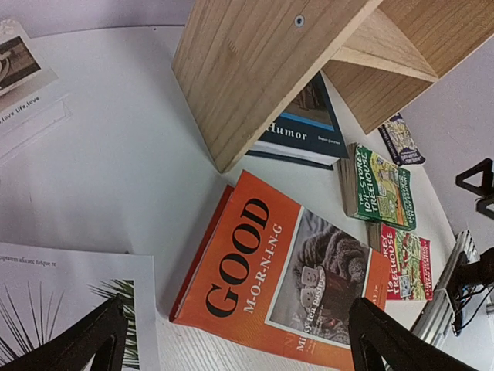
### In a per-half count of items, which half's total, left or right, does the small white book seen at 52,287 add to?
left

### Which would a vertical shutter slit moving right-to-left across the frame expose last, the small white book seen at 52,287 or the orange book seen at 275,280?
the small white book

